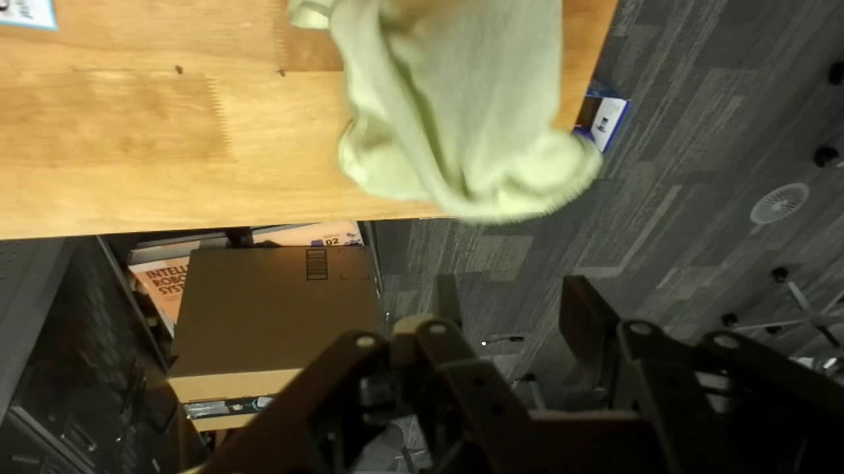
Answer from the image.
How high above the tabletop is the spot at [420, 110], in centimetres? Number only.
3.6
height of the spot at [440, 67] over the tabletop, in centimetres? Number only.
3.2
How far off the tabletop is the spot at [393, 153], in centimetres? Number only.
2.1
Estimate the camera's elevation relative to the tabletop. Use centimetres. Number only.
32.4
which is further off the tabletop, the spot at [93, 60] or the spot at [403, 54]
spot at [403, 54]
